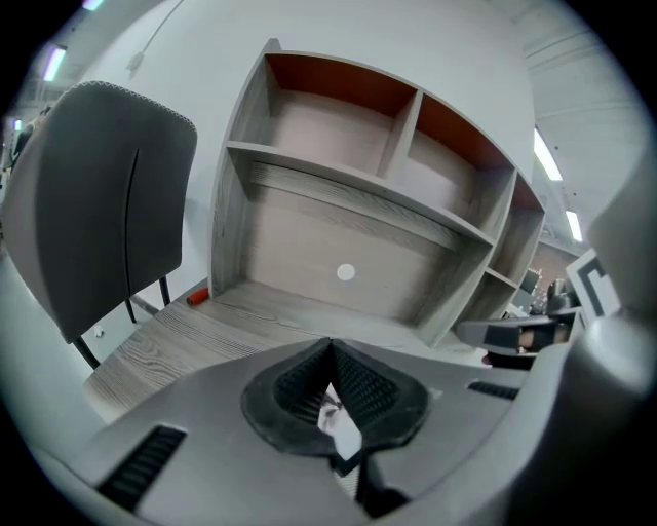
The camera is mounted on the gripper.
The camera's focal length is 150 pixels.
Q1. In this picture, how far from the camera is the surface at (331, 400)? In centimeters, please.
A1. It's about 19.7 cm away.

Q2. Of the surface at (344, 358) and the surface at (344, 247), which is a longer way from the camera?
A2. The surface at (344, 247), I'd say.

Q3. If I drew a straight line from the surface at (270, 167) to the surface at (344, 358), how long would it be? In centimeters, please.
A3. Around 39.9 cm, point to point.

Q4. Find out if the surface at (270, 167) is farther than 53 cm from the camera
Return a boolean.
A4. False

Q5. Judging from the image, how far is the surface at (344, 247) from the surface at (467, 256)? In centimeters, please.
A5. Just about 34.9 cm.

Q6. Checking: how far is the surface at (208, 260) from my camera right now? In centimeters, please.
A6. Close to 28.5 cm.

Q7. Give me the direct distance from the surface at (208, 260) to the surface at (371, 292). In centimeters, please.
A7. Roughly 43.3 cm.

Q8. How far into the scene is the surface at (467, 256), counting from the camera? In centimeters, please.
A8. I'd estimate 34.2 cm.

